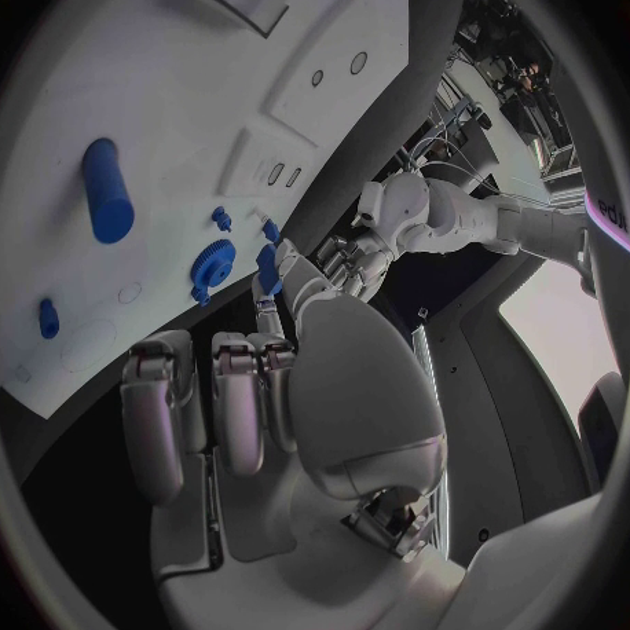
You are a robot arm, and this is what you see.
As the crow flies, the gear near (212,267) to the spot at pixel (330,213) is 0.425 m.
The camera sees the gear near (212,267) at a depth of 0.191 m.
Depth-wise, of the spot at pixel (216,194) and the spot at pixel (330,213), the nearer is the spot at pixel (216,194).
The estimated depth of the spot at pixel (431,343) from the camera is 2.607 m.
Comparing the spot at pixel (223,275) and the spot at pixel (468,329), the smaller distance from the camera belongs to the spot at pixel (223,275).
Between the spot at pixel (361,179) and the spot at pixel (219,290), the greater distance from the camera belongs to the spot at pixel (361,179).
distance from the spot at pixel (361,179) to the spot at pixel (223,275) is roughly 0.450 m
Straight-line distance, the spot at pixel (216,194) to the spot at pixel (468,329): 2.903 m.
